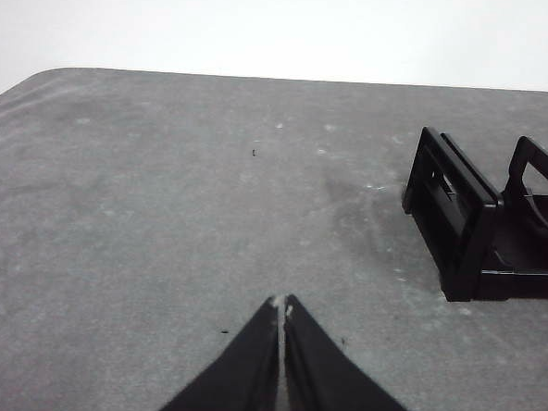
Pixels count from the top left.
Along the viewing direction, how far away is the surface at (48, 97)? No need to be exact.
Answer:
~57cm
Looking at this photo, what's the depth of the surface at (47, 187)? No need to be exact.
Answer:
~38cm
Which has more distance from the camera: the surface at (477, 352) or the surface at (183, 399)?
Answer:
The surface at (477, 352)
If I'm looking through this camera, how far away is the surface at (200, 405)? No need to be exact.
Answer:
~7cm
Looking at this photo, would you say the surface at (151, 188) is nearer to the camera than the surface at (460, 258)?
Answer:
No
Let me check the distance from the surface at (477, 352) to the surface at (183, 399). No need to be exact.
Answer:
~23cm
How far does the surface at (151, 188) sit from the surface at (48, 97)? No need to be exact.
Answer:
~29cm
